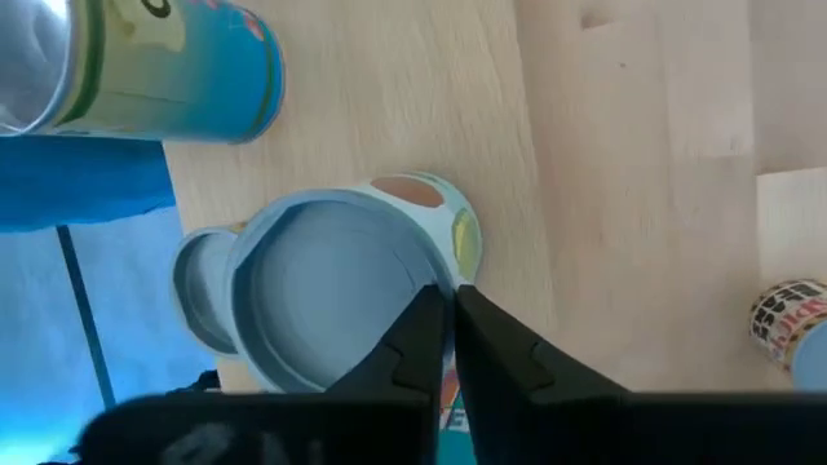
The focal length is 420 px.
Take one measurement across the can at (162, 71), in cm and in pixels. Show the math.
Actual size ≈ 9.4 cm
Edges: (27, 71), (282, 71)
Size in pixels = 282 - 27 = 255 px
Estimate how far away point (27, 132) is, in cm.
12.4
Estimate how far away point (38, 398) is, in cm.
153.2
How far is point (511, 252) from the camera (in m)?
0.182
